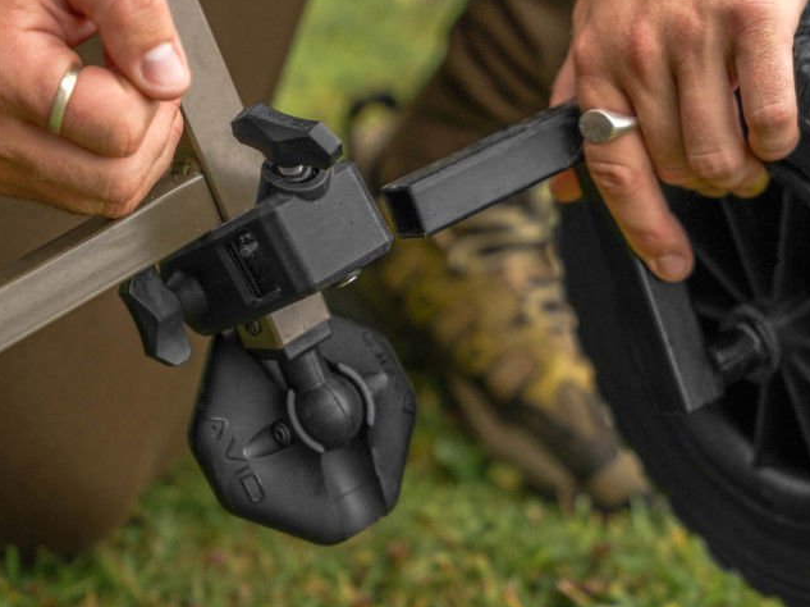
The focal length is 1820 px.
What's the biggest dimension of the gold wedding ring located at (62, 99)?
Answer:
0.020 m
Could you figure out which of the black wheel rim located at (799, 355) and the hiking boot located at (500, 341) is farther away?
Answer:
The hiking boot
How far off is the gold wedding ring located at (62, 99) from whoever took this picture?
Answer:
0.548 m
